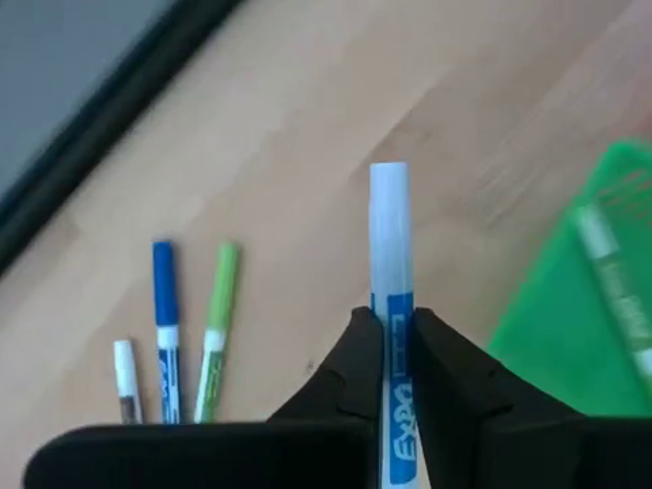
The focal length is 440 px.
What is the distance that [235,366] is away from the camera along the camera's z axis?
226 millimetres

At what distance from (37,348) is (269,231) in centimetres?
14.0

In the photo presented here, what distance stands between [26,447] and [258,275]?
0.517ft

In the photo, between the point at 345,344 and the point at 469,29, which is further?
the point at 469,29

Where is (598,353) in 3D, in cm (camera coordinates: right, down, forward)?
(12.9, 5.2, 20.0)

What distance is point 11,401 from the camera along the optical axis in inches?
9.52

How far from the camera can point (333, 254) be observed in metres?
0.220

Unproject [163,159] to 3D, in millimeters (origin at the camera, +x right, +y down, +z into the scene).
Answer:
(-83, -44, 232)

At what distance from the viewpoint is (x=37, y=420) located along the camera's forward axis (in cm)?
24.0

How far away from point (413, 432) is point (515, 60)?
18.7 cm

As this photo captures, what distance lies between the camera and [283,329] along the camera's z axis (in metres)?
0.223

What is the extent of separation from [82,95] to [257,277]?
0.128 meters

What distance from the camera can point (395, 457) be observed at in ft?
0.313

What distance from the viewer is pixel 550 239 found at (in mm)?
205

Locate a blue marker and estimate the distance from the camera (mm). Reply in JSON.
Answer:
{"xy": [389, 258], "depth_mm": 92}

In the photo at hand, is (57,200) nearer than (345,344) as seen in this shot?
No

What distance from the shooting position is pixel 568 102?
0.204 m
